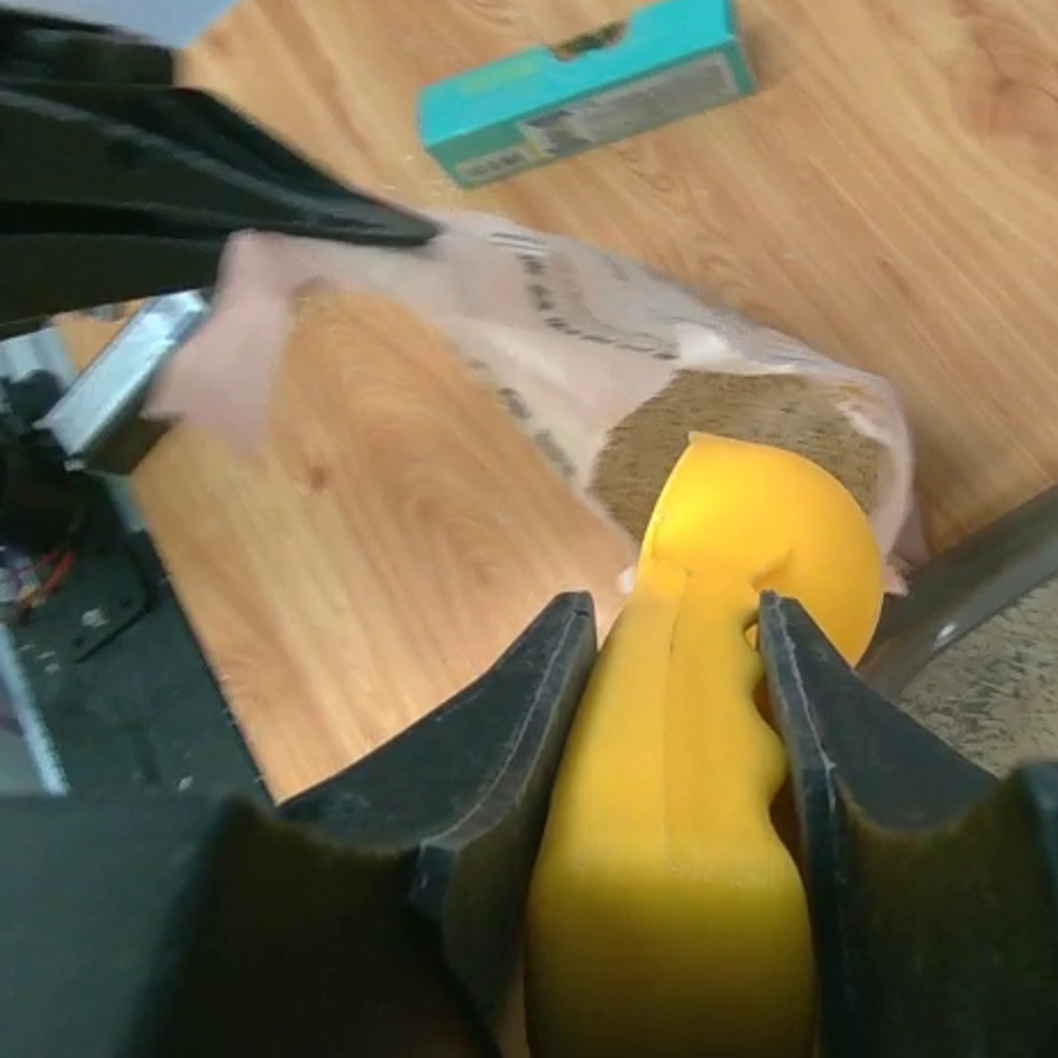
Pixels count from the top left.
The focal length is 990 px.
(1) Please, the length of the teal box?
Solution: 185 mm.
(2) How wide does the hand have to open to take the teal box?
Solution: 51 mm.
(3) Seen from the camera, which is farther off, the teal box or the bag?
Solution: The teal box.
